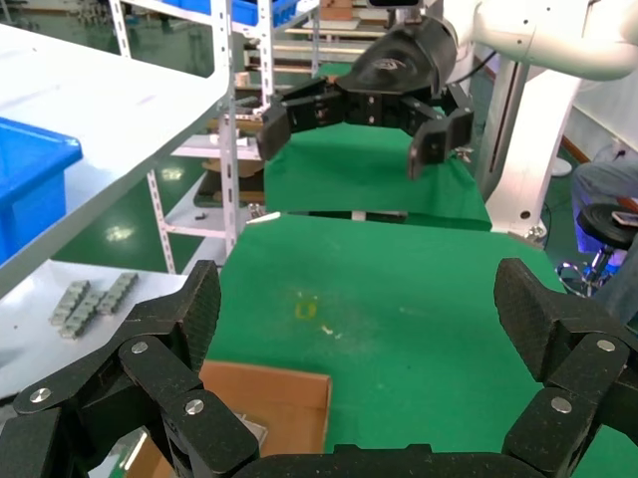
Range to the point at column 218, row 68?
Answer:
686 millimeters.
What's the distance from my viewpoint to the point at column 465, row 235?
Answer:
873 millimeters.
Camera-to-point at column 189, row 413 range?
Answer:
84 millimeters.
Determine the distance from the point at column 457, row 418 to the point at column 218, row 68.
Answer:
611 millimeters.
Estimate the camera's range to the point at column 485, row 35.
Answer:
540 millimeters.
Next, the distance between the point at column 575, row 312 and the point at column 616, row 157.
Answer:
3444 millimeters.
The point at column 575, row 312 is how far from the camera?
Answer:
120 millimeters.
